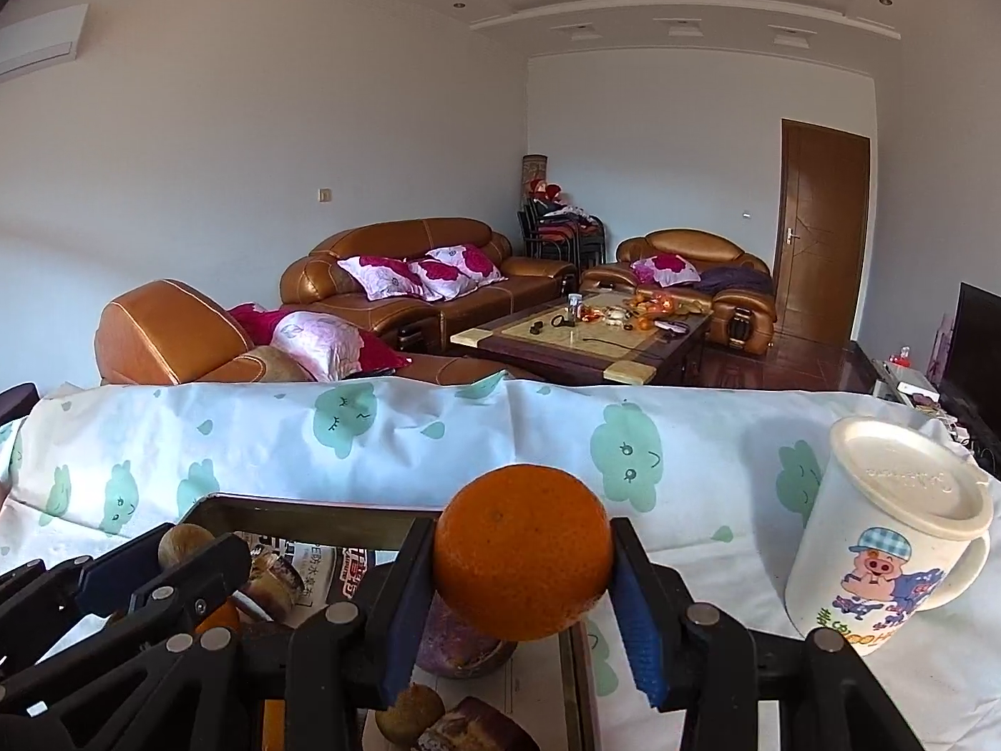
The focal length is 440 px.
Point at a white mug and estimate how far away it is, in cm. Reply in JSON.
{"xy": [844, 579], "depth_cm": 14.2}
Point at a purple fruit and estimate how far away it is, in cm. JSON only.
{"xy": [451, 650], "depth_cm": 14.0}
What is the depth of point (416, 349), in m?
2.120
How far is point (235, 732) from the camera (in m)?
0.045
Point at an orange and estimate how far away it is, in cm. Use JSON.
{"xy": [522, 543], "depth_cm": 9.4}
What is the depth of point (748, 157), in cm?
312.1
